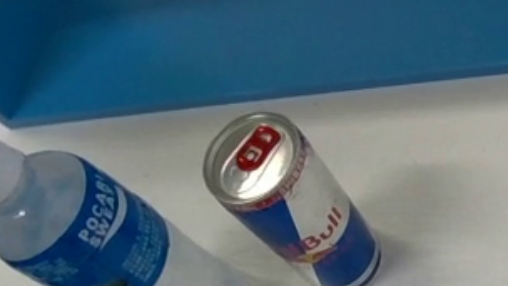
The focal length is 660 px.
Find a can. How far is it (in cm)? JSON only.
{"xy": [264, 173], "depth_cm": 30.9}
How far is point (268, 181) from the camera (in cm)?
30.6
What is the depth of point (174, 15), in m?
0.576
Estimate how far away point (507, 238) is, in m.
0.392
